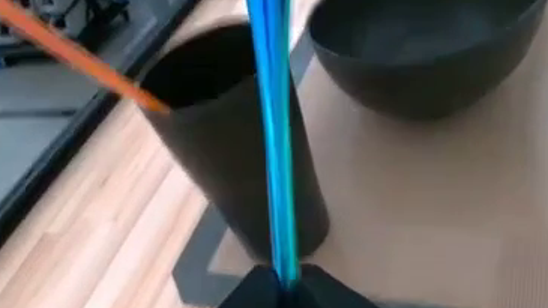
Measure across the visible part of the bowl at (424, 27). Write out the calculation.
Real size: about 12.8 cm
Opposite edges: (317, 55), (540, 14)
Size in pixels = sqrt((540 - 317)^2 + (55 - 14)^2) = 227 px
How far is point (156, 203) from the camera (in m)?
0.394
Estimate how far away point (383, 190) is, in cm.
31.9
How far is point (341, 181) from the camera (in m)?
0.339
